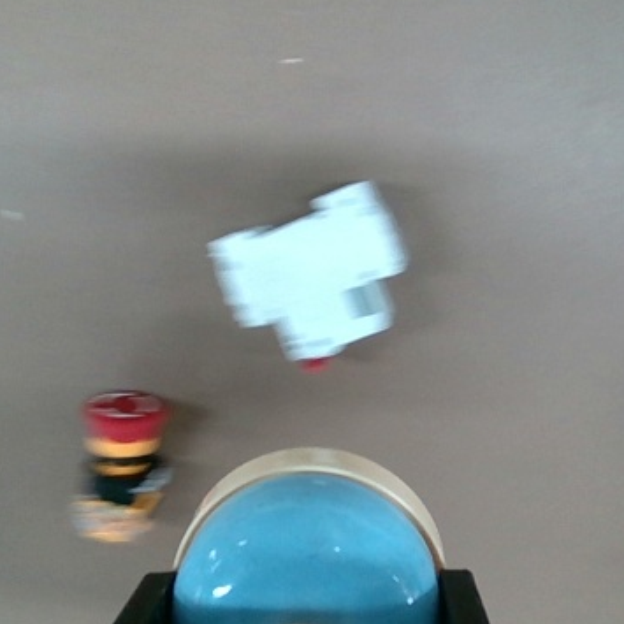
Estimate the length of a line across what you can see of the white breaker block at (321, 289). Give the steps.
Real span ~ 6.1 cm
Opposite edges: (293, 222), (346, 346)
Span in the image = sqrt((346 - 293)**2 + (346 - 222)**2) = 135 px
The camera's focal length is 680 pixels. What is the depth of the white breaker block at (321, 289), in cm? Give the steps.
Depth = focal length * real span / span in the image = 680 * 6.1 / 135 = 30.7 cm
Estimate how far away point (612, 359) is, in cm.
33.5
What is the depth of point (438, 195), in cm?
32.5
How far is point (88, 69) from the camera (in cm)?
32.8
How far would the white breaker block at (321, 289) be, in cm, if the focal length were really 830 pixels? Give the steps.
Depth = focal length * real span / span in the image = 830 * 6.1 / 135 = 37.5 cm
